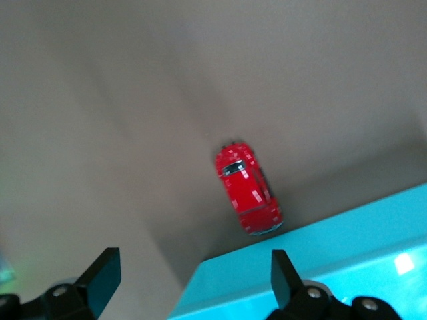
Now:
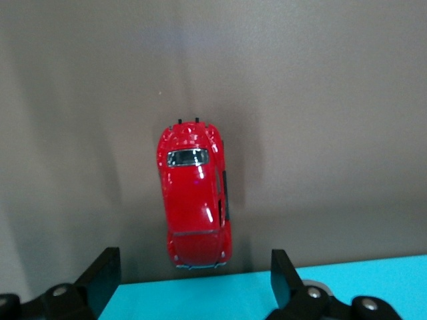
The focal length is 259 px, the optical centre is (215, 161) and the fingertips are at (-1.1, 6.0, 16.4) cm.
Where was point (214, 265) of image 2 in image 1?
[272, 228]
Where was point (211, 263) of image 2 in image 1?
[269, 227]
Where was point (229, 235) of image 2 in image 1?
[276, 206]
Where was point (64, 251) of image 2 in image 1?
[184, 242]
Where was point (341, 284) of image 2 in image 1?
[363, 220]
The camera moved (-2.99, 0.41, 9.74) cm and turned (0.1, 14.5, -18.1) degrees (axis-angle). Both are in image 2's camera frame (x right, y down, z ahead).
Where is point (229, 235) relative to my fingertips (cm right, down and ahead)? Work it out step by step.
Same point in image 1: (276, 206)
Lens distortion: small
Without the rotation = (276, 206) rotated by (-0.1, -14.5, 18.1) degrees = (194, 212)
Shift in x = 194 - 229 = -35 px
Pixels from centre = 194 - 215 = -21 px
Depth = (focal length × move right - pixels from centre × move ahead) / shift = (259 × (-2.99) - (-21) × 9.74) / (-35) = (-774.41 - (-204.54)) / (-35) = -569.87 / (-35) = 16.3 cm
Right of the camera = (x - centre x) × depth / focal length = (229 - 215) × 16.3 / 259 = 0.9 cm
Down from the camera = (y - centre y) × depth / focal length = (235 - 161) × 16.3 / 259 = 4.7 cm
From the fingertips = (right, down, depth) - fingertips = (0.9, 4.7, 16.3) - (-1.1, 6.0, 16.4) = (2.0, -1.3, -0.1) cm
Between the fingers? maybe
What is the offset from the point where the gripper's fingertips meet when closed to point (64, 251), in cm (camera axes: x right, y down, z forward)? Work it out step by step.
Same point in image 1: (184, 242)
Lens distortion: small
Without the rotation = (184, 242) rotated by (-0.1, -14.5, 18.1) degrees = (88, 223)
Shift in y = 223 - 251 = -28 px
Pixels from centre = 223 - 161 = 62 px
Depth = (focal length × move down - pixels from centre × move ahead) / shift = (259 × 0.41 - 62 × 9.74) / (-28) = (106.19 - 603.88) / (-28) = -497.69 / (-28) = 17.8 cm
Right of the camera ≈ -10.5 cm
Down from the camera ≈ 6.3 cm
From the fingertips = (right, down, depth) - fingertips = (-10.5, 6.3, 17.8) - (-1.1, 6.0, 16.4) = (-9.4, 0.3, 1.4) cm
Between the fingers? no
